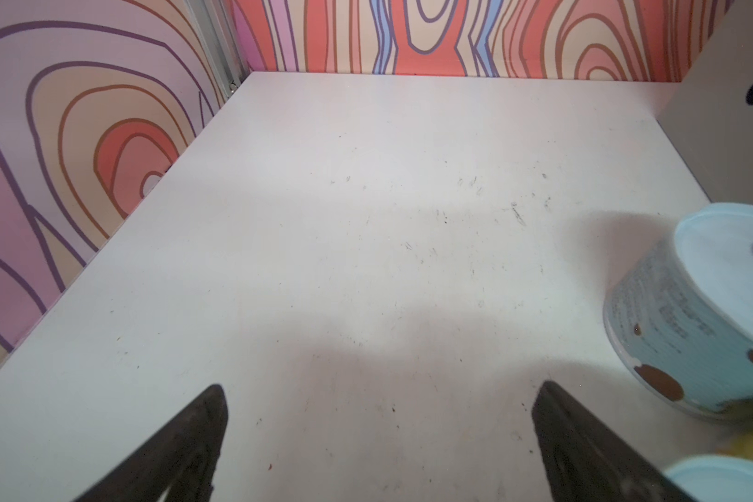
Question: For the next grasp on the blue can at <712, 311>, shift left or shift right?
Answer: Right.

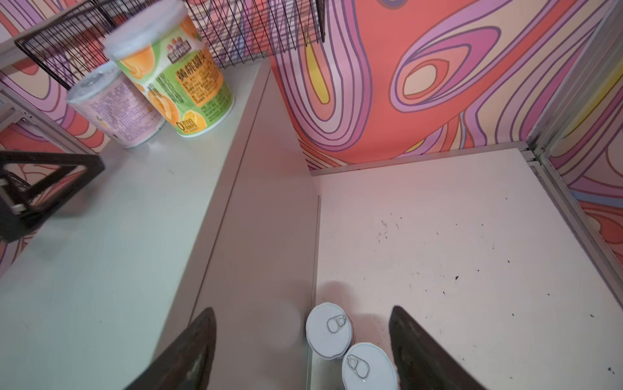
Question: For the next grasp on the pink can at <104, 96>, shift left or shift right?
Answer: Left.

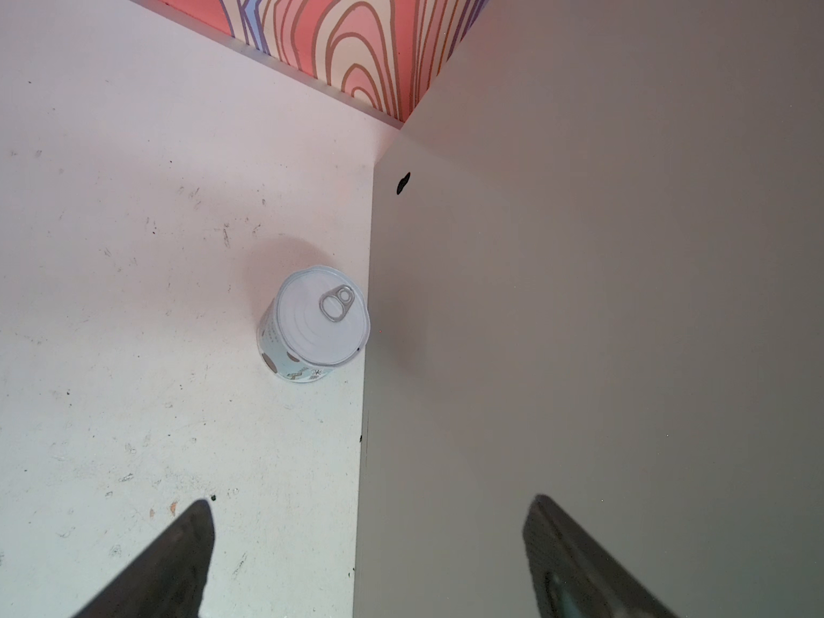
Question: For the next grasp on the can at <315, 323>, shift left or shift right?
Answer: Left.

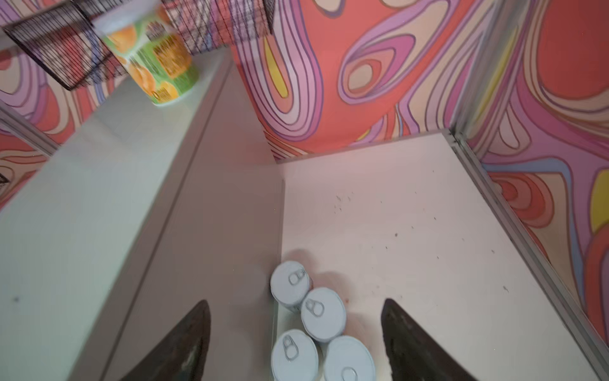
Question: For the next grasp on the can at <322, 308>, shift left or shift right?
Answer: Right.

